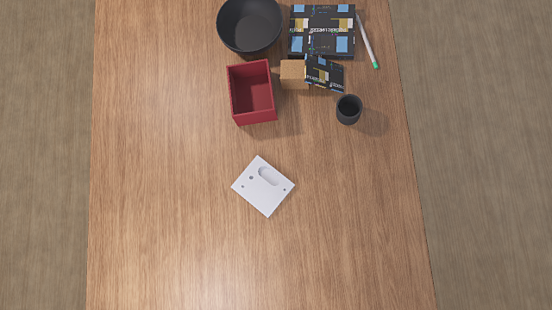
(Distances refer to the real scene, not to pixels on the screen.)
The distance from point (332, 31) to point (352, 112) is 0.191 m.
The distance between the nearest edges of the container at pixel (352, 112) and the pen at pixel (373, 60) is 0.094 m.
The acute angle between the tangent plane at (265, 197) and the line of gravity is 90°.
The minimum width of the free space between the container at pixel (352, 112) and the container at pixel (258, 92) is 0.126 m.
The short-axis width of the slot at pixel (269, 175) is 0.025 m.
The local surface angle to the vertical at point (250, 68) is 0°.
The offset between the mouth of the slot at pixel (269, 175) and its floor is 0.008 m.
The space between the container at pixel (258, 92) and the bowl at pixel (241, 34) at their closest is 0.028 m.
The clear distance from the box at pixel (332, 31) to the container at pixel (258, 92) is 0.049 m.
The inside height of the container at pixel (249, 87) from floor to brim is 0.062 m.
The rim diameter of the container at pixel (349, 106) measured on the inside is 0.046 m.
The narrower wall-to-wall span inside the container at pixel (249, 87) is 0.083 m.
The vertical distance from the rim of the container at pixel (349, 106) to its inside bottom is 0.044 m.
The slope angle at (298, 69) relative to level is 0°.
